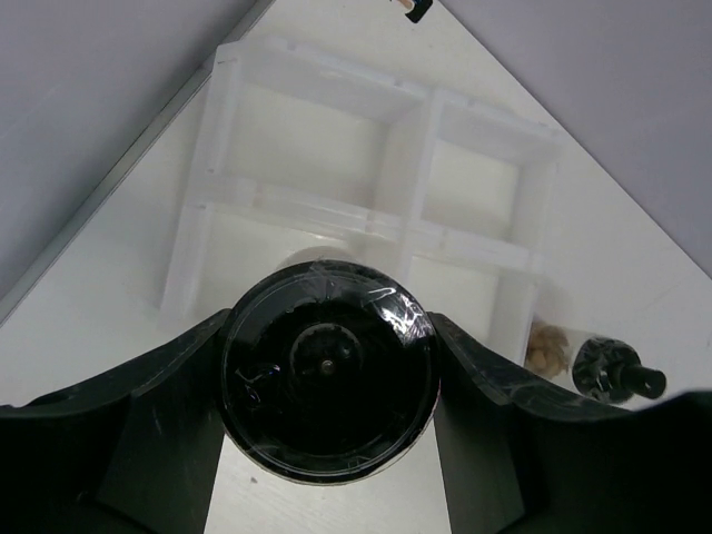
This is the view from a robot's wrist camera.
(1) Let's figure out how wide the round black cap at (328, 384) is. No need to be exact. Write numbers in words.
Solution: fifty-nine millimetres
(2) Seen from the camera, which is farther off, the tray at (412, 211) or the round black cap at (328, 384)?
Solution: the tray
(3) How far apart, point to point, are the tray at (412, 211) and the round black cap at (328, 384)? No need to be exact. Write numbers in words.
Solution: two hundred fifty-five millimetres
